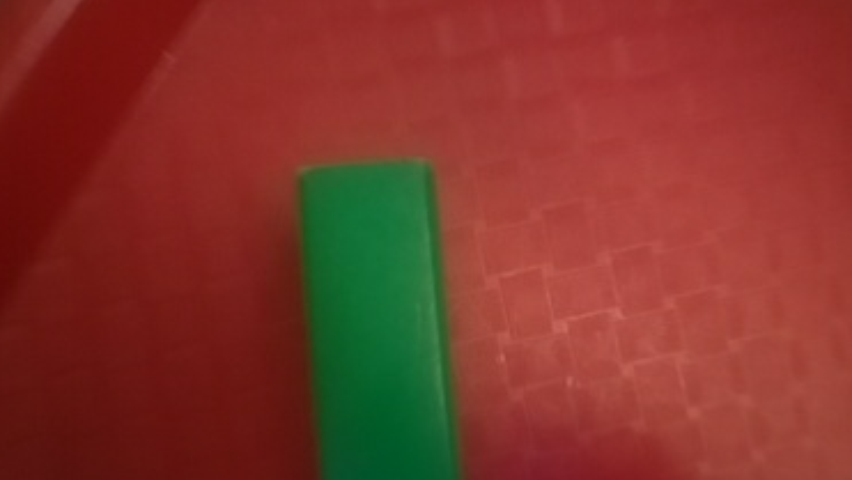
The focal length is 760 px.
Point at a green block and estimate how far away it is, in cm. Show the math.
Position in the image: (386, 446)
Endpoints: (316, 455), (458, 443)
Size in pixels = √((458 − 316)² + (455 − 443)²) = 143 px
Physical size ≈ 1.5 cm
Distance from the camera = focal length × physical size ÷ size in pixels = 760 × 1.5 ÷ 143 = 8.0 cm
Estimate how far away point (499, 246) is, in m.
0.107
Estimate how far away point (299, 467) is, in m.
0.106
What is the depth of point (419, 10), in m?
0.107
